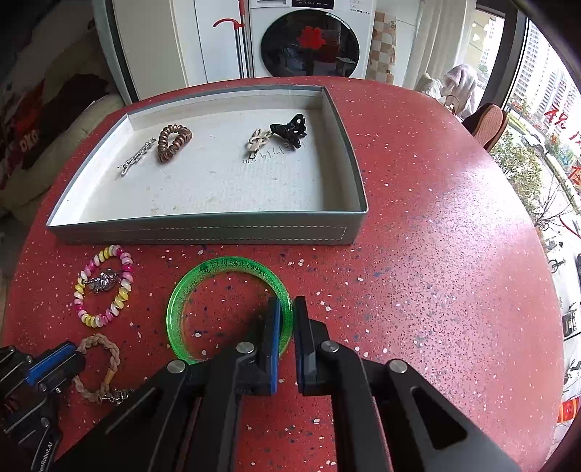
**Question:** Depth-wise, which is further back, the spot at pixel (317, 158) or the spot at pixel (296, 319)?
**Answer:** spot at pixel (317, 158)

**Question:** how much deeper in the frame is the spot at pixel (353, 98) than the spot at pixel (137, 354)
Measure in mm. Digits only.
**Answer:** 167

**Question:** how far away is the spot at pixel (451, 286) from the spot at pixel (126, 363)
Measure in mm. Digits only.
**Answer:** 240

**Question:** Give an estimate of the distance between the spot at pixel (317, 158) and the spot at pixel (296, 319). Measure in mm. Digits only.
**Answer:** 148

